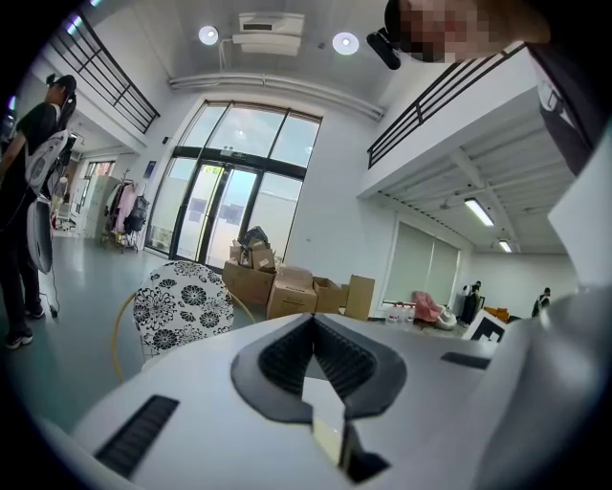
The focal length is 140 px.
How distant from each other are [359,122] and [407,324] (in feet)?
17.425

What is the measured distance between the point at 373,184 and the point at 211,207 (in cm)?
331.9

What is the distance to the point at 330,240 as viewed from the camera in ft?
9.484

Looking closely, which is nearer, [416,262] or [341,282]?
[341,282]

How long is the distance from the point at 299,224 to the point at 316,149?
174.3 centimetres

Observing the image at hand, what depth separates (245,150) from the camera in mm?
2883

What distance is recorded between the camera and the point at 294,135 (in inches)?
120.03

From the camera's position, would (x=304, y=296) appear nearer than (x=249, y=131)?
Yes

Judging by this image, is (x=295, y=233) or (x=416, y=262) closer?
(x=295, y=233)

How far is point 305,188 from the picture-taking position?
284.4 cm

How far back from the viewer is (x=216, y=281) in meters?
0.551

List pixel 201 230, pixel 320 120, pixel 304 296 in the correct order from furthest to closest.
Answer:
pixel 320 120 > pixel 201 230 > pixel 304 296

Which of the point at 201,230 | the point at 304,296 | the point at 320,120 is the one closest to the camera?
the point at 304,296

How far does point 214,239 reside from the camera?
2784mm

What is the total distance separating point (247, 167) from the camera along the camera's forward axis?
2.868 metres

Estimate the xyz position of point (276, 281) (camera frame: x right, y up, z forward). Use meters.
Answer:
(-0.415, -0.501, 1.863)

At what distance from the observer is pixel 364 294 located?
2.876m

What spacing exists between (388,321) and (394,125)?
13.825 feet

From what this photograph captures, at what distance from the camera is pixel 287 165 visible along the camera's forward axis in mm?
2995

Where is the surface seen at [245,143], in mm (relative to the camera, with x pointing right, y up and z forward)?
(-1496, 2408, 2880)

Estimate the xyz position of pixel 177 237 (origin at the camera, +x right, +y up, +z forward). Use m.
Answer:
(-2.909, 0.140, 2.579)

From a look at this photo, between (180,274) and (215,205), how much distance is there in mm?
2943

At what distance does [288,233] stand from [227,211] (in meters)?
1.413
